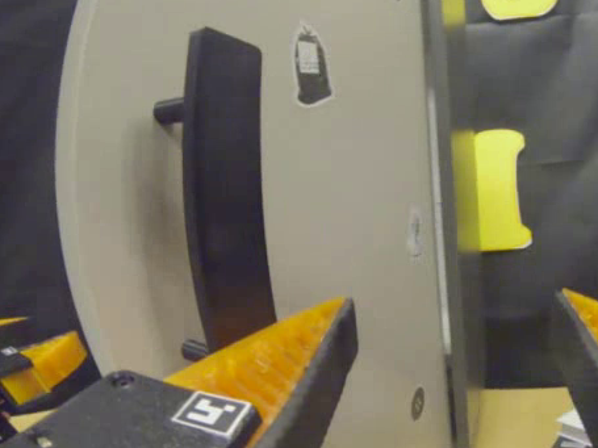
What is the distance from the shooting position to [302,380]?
11.3 cm

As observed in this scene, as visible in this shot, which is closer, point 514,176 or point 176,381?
point 176,381

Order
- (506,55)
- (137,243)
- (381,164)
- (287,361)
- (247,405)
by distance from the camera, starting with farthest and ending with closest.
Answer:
(506,55) > (381,164) > (137,243) > (287,361) > (247,405)

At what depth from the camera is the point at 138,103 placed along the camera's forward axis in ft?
0.490

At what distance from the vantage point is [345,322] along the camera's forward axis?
0.507 ft

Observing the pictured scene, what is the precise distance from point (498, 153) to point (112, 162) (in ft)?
2.632

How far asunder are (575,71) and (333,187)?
0.750m

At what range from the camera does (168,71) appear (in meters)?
0.158

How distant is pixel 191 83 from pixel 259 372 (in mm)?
104

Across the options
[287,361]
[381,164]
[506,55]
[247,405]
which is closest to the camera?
[247,405]

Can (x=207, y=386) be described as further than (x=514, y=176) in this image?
No

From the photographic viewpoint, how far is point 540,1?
69.1cm

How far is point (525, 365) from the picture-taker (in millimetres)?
784

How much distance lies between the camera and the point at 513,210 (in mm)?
765

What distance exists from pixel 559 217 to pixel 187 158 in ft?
2.616

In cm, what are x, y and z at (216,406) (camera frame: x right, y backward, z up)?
(-2.3, -9.0, -4.8)

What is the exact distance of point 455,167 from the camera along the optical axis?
1.231 feet

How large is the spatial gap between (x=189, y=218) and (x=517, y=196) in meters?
0.783

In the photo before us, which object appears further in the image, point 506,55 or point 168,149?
point 506,55

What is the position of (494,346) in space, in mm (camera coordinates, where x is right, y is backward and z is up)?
(395, -818, -322)

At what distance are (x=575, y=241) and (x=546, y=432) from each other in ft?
1.442

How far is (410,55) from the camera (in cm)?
34.3

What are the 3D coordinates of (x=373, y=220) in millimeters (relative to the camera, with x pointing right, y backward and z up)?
(53, -296, 3)
